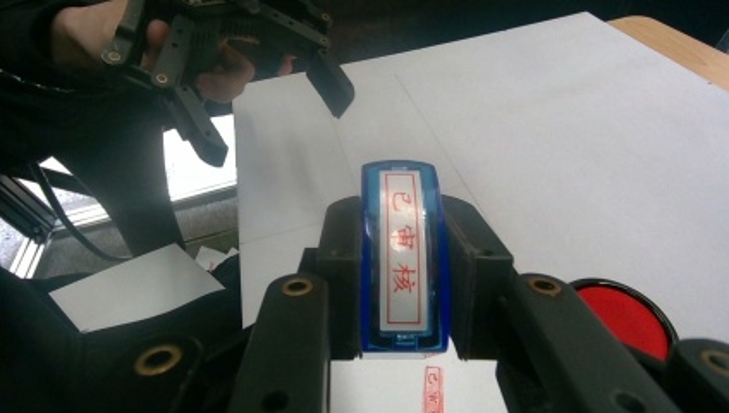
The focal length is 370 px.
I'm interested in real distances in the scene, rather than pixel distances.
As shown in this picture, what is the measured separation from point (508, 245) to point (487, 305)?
224 mm

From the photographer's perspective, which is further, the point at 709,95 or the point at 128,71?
the point at 709,95

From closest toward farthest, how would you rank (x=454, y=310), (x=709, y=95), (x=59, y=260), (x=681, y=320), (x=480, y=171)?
(x=454, y=310)
(x=681, y=320)
(x=480, y=171)
(x=709, y=95)
(x=59, y=260)

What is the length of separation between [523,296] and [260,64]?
0.770 feet

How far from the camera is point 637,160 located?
0.326 m

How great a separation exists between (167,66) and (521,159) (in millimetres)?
289

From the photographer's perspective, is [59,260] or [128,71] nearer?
[128,71]

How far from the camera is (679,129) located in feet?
1.135

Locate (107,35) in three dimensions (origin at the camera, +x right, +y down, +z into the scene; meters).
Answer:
(-0.158, -0.106, 0.228)

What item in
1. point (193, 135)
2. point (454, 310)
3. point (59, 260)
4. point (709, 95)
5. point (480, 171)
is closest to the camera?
point (454, 310)

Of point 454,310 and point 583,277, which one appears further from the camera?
point 583,277

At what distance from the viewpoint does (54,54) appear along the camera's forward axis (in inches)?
10.01

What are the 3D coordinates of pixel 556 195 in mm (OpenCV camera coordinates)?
(161, -10, 310)

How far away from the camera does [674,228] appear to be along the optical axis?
278 mm

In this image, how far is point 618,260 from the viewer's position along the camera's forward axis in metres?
0.264

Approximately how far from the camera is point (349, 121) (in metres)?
0.403

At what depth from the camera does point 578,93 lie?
0.395 meters

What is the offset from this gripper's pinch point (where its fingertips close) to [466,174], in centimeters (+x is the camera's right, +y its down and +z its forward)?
(8.4, -3.7, 22.2)

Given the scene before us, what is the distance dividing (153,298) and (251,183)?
0.422 feet

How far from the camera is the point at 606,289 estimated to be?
238 millimetres

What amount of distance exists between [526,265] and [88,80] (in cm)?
34.7

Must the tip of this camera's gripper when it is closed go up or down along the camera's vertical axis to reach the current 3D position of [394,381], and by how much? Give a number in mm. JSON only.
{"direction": "down", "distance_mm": 97}

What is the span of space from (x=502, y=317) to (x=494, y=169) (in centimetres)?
28.4

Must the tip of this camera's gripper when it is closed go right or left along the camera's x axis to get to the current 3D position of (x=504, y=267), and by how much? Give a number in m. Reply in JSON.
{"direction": "right", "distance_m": 0.019}

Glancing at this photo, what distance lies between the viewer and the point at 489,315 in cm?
7.5

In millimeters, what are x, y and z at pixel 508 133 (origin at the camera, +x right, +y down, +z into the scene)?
(142, -72, 365)

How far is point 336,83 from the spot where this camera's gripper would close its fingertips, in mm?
152
